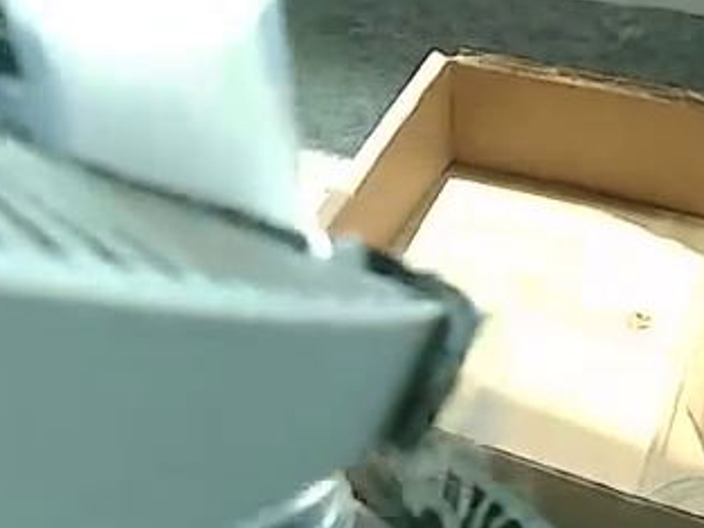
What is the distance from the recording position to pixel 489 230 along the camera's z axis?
0.323m

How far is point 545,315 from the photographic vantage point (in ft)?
0.962

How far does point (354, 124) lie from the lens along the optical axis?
0.374 m

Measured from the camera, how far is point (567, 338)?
11.26 inches

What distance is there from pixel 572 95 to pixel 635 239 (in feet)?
0.163

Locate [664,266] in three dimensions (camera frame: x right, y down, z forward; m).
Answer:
(0.094, 0.001, 0.310)

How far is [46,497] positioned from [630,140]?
11.74 inches

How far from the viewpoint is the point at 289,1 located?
1.487 ft

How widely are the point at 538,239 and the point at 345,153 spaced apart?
7.9 cm

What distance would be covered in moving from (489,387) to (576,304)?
4.3 cm

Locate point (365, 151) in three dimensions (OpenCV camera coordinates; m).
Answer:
(0.004, -0.032, 0.288)

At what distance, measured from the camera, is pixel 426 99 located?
1.044 feet

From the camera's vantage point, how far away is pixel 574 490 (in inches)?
8.14

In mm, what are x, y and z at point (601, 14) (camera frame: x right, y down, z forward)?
(106, -106, 437)

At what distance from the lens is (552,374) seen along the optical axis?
0.906 feet

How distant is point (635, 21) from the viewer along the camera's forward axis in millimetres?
433
